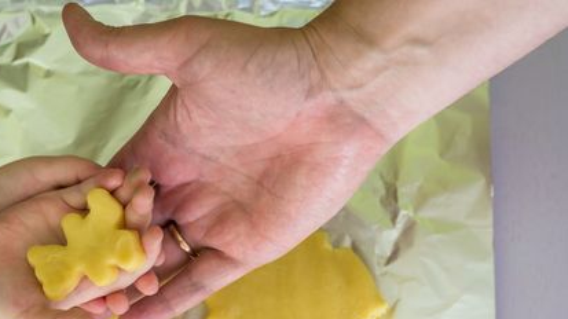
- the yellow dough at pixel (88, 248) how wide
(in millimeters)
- roughly 42 millimeters
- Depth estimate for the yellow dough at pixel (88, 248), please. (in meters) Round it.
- The depth is 0.50 meters.
